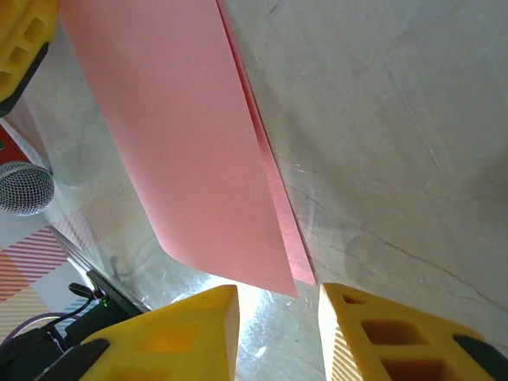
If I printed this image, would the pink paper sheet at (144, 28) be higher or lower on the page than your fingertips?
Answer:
higher
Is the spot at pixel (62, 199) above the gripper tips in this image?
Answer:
yes
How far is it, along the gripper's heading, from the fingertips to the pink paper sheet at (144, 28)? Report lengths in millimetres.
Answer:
45 millimetres
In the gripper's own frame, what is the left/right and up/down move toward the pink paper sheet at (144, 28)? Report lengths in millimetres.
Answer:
41 millimetres left, then 67 millimetres up
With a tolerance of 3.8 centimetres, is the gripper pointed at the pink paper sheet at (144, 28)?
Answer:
no
